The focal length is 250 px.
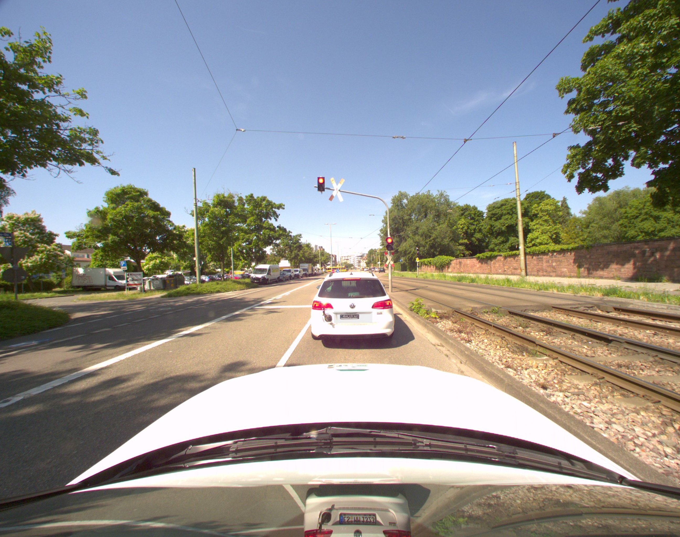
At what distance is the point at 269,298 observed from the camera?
1357cm

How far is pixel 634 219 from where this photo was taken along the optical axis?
50.2 m

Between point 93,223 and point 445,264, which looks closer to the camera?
point 93,223

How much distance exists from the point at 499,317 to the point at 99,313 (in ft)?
55.3

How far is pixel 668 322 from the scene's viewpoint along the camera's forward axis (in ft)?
19.7

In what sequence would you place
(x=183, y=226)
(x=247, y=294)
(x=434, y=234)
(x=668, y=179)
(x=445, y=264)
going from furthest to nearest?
(x=183, y=226) > (x=434, y=234) > (x=445, y=264) > (x=247, y=294) > (x=668, y=179)

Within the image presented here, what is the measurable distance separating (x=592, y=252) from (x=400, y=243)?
48225 mm

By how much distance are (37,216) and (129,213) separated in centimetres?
2097

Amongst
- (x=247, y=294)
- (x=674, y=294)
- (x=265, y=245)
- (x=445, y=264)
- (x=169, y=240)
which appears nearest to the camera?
(x=674, y=294)

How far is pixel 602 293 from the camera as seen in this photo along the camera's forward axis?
8958 millimetres

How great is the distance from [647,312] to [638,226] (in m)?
66.0

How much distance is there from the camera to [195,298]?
16770mm

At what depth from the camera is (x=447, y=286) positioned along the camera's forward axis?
15.8 metres

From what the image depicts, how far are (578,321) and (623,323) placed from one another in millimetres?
783

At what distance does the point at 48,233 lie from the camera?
29849 mm

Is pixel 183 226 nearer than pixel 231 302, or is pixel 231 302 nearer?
pixel 231 302

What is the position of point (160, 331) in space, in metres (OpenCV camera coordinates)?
(-4.87, 1.67, 6.71)

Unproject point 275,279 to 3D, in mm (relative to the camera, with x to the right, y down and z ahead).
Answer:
(-9213, 1622, 33733)

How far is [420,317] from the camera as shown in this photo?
22.4ft

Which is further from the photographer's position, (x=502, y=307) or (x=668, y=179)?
(x=668, y=179)

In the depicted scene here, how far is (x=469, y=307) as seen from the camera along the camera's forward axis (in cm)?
808

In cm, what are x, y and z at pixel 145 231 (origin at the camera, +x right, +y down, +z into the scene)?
(-1666, -292, 2127)

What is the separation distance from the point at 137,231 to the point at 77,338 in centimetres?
1820
